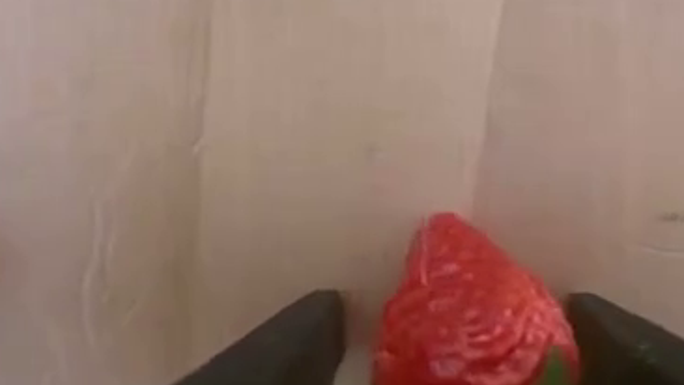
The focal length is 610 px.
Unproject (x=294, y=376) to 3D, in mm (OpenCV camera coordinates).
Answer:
(-6, 23, 76)

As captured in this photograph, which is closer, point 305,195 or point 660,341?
point 660,341

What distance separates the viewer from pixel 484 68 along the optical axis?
0.324ft

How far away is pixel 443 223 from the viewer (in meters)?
0.10

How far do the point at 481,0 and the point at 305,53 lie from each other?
29mm

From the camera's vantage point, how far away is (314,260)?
105 millimetres

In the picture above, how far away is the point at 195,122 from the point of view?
0.10 m

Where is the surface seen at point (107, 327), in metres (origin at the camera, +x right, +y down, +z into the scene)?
(-0.041, 0.024, 0.108)

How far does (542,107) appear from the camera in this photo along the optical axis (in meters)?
0.10

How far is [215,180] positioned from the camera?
104 millimetres

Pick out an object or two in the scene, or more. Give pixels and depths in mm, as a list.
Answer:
- strawberry (470, 337): 80 mm

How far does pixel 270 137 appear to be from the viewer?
102mm

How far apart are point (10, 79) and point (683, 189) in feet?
0.37

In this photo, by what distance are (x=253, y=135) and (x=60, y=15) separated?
35 mm

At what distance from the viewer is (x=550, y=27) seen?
97 millimetres

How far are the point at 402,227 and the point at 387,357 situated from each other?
0.03 meters
